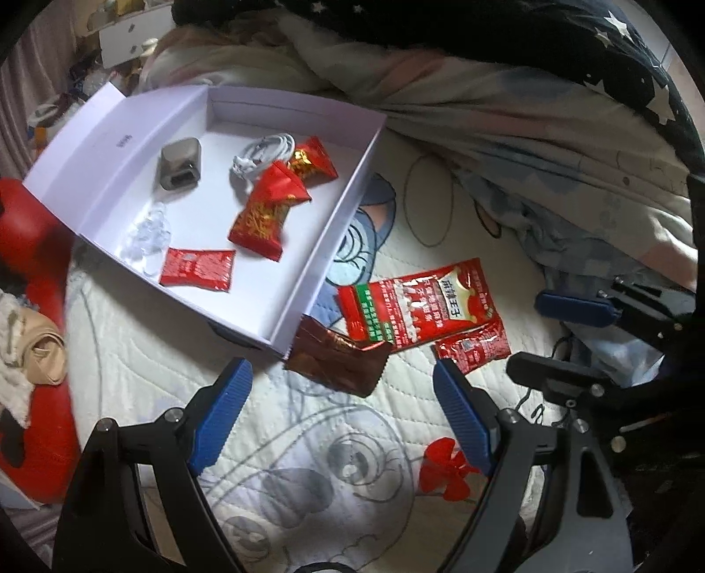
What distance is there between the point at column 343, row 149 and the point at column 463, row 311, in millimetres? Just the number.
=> 201
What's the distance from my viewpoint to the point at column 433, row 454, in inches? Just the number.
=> 6.6
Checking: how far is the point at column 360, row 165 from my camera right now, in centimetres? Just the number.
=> 18.5
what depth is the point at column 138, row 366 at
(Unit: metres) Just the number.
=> 0.166
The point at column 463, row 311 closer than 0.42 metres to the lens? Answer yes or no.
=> yes
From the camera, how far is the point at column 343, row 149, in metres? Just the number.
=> 0.264
